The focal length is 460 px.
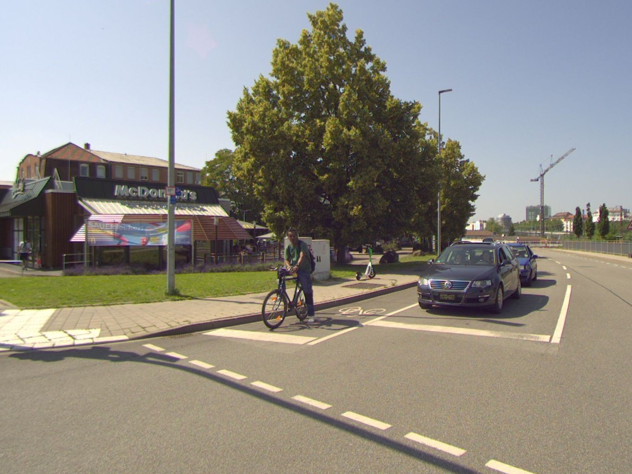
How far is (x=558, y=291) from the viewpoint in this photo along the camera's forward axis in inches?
486

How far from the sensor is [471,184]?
37879 mm

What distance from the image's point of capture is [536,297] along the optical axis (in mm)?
11179

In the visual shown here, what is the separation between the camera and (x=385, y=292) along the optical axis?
1240 cm

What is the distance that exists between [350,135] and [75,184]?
18.4 metres

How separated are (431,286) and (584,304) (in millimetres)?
3856

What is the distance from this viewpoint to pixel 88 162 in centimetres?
7184

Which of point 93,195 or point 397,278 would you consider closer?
point 397,278

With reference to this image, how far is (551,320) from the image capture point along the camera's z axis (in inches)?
318

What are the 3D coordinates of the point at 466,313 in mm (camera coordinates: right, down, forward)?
(3021, 1468, 9047)

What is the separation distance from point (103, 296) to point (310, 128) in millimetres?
11862

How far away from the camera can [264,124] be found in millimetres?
19862

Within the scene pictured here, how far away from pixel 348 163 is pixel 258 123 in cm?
431

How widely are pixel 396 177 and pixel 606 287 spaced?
10.8 metres

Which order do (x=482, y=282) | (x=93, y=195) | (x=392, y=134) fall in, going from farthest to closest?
(x=93, y=195) → (x=392, y=134) → (x=482, y=282)

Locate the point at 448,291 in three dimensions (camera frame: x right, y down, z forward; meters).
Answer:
(2.75, 1.08, 9.36)

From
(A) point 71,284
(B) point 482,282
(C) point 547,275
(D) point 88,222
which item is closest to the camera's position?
(B) point 482,282

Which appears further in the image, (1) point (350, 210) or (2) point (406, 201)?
(2) point (406, 201)

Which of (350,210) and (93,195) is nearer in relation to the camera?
(350,210)

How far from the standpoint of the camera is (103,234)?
60.7 feet

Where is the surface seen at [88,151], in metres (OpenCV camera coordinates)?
(-35.34, -12.83, 72.81)

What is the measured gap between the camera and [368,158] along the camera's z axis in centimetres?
1959

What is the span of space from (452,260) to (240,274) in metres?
6.99
